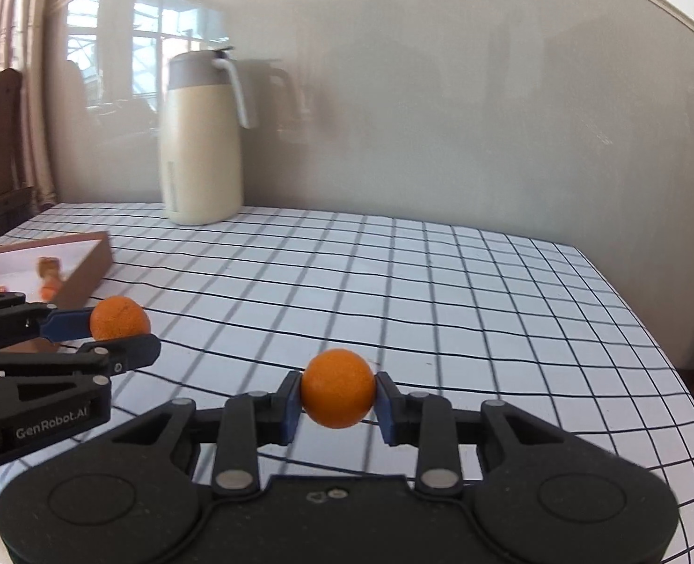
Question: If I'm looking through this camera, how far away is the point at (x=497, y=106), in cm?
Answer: About 47.4 centimetres.

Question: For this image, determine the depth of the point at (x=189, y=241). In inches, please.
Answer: Roughly 17.9 inches from the viewpoint.

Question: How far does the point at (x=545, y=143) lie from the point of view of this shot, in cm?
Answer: 48.4 centimetres from the camera.

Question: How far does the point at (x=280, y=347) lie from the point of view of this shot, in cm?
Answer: The camera is 27.9 centimetres from the point at (x=280, y=347).

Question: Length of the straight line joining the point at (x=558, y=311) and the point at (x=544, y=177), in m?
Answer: Roughly 0.285 metres in a straight line.

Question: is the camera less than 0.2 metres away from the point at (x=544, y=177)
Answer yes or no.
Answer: no

